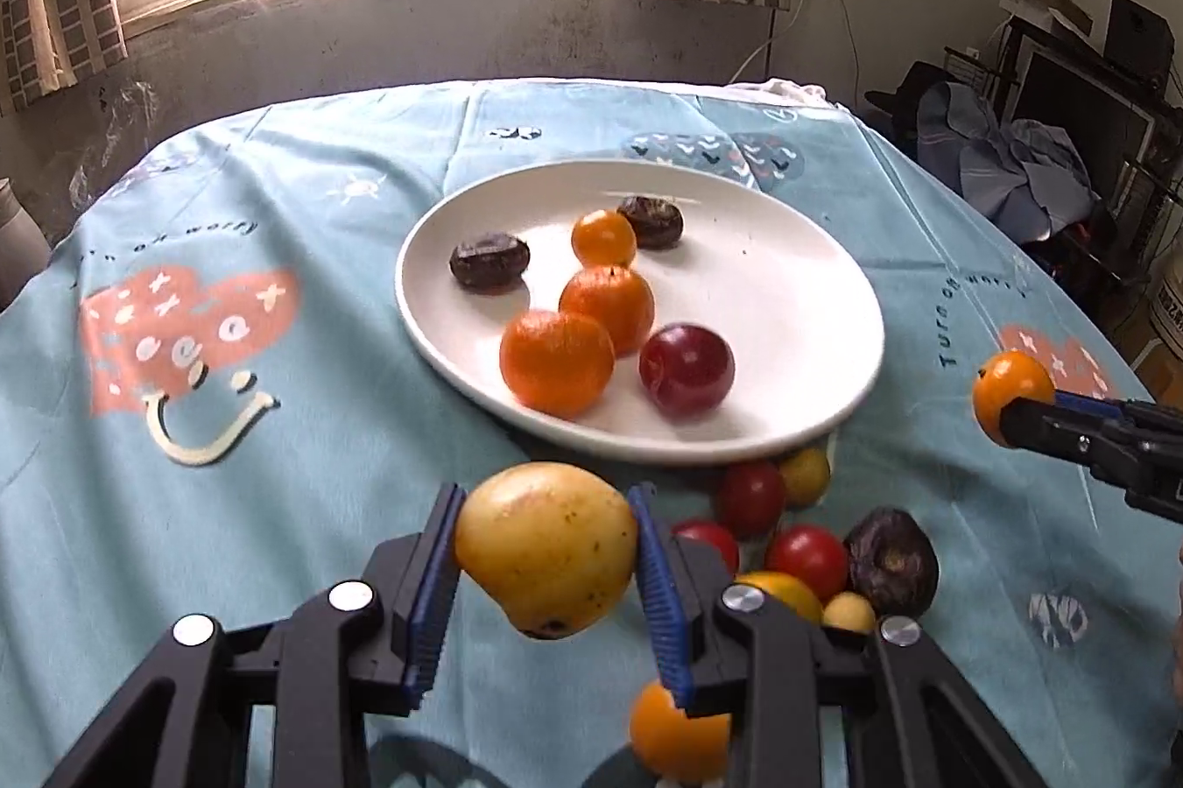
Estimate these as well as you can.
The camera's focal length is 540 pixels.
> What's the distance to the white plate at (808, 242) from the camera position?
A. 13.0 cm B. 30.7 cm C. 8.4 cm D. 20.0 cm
B. 30.7 cm
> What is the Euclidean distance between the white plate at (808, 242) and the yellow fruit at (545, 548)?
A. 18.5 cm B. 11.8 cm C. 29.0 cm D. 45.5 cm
C. 29.0 cm
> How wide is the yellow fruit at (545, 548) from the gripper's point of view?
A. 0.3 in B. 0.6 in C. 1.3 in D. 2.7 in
C. 1.3 in
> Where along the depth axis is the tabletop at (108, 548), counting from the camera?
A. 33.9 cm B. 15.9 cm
B. 15.9 cm
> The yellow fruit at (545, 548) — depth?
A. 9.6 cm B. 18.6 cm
A. 9.6 cm
